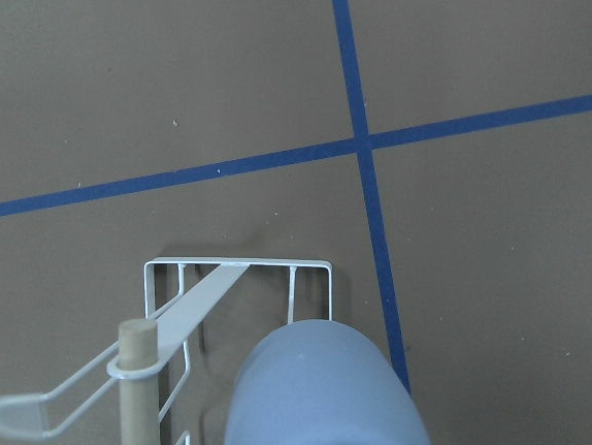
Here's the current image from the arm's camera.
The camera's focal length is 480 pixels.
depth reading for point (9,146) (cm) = 35
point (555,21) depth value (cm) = 30
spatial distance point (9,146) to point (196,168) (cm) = 14
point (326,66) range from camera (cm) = 32
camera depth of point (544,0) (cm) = 30
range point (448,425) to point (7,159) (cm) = 38
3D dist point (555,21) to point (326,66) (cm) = 15
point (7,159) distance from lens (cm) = 36
